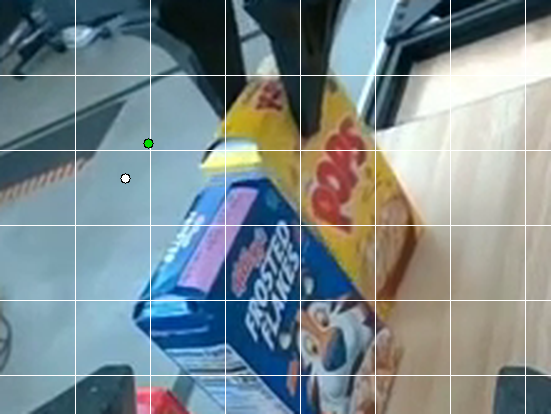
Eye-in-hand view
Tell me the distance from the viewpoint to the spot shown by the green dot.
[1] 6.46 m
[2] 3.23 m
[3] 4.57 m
2
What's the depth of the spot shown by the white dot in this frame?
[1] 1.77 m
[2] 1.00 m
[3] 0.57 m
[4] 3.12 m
4
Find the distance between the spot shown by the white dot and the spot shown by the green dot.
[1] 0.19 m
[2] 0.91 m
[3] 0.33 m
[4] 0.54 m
1
